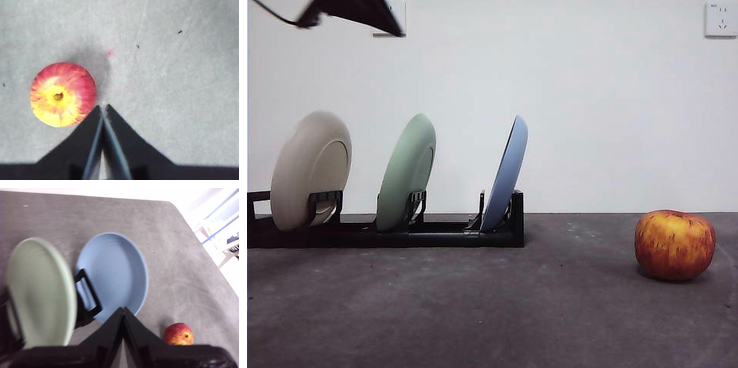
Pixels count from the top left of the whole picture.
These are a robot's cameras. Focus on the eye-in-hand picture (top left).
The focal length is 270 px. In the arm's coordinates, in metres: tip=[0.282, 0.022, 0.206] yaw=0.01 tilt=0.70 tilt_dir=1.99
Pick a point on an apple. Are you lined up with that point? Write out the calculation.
Apple: pixel (62, 94)
Going straight down, the gripper lands at: (156, 124)
Offset right in the image ≈ -0.092 m
Offset up in the image ≈ 0.029 m
Image right, in the arm's axes = (cos(yaw), sin(yaw)) = (cos(0.01), sin(0.01)) = (1.000, 0.010)
Image up, in the arm's axes = (-sin(yaw), cos(yaw)) = (-0.010, 1.000)
Move = offset right × image right + offset up × image up = -0.092 × (1.000, 0.010) + 0.029 × (-0.010, 1.000) = (-0.092, 0.028) m
Target = tip + move = (0.282, 0.022) + (-0.092, 0.028) = (0.190, 0.050) m
Distance to move = √((-0.092)² + 0.028²) = 0.096 m
Lined up (within 0.02 m)? 0.096 ≥ 0.02, so no
